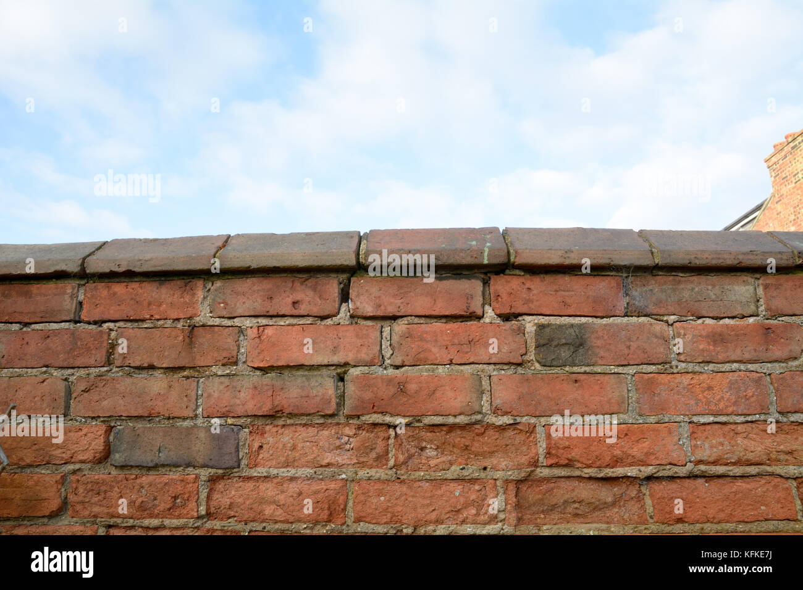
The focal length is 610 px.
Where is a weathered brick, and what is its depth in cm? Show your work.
Pixel: (718, 249)
Edges: (639, 232), (794, 255)
Size in pixels = √((794 − 639)² + (255 − 232)²) = 157 px
Actual size ≈ 24.0 cm
Distance from the camera = focal length × actual size / size in pixels = 610 × 24.0 / 157 = 93.2 cm
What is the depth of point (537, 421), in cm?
90.8
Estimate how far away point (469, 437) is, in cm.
90.8
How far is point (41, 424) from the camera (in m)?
0.931
